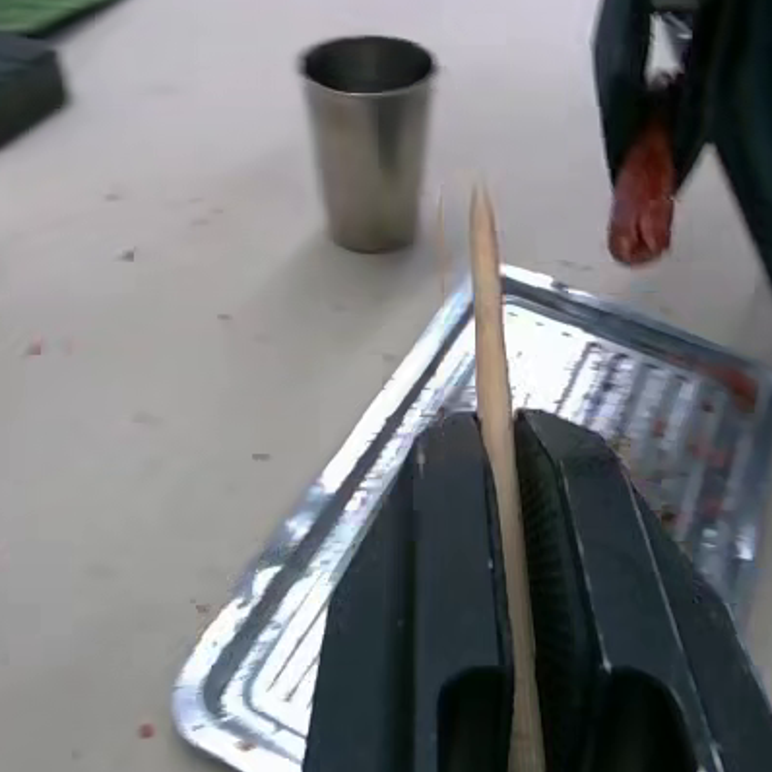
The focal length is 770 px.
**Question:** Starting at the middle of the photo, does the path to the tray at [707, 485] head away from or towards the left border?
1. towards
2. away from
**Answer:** 2

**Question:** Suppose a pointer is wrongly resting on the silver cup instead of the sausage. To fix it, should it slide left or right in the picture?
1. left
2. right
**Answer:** 2

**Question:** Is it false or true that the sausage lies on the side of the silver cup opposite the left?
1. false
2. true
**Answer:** 2

